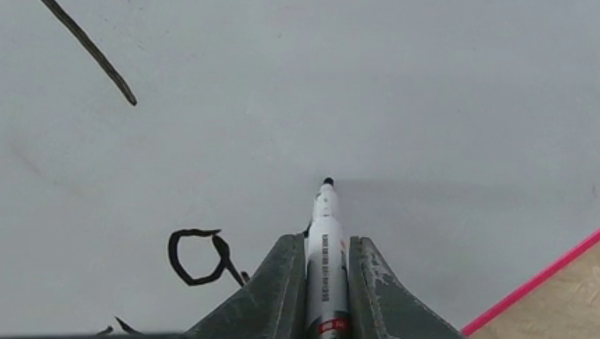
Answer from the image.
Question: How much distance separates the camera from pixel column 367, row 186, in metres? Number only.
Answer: 0.197

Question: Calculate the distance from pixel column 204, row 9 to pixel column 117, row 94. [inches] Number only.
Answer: 1.3

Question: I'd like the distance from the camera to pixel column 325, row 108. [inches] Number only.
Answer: 7.1

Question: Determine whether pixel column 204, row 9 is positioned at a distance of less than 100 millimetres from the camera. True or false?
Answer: False.

